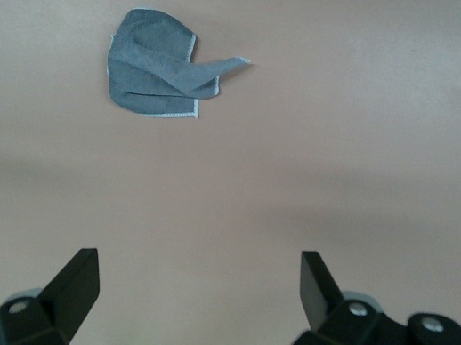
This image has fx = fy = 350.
Determine whether the towel at (155, 82) is positioned to the right of the gripper in the frame. (Y/N) -> N
wrist cam: the towel at (155, 82) above or below the jaws' center line, how far -> 9.5 centimeters up
Would moving the gripper 20 centimeters in its pointing direction leave it still before the towel at (155, 82)? (Y/N) -> Y
